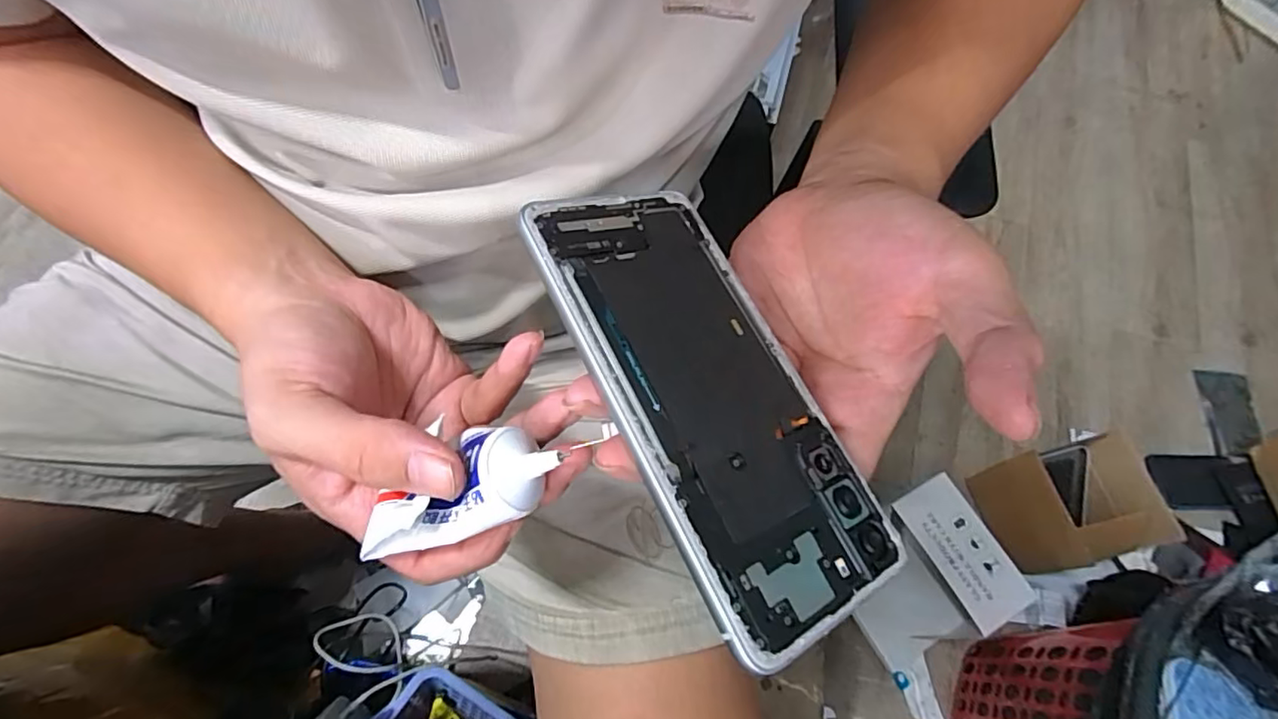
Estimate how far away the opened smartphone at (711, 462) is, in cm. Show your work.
Edges: (539, 201), (784, 669)
Actual size parallel to the image plane ≈ 16.9 cm
Size in the image = √((784 − 539)² + (669 − 201)²) = 528 px
Focal length ≈ 600 px
Depth = focal length × actual size ÷ size in the image = 600 × 16.9 ÷ 528 = 19.2 cm
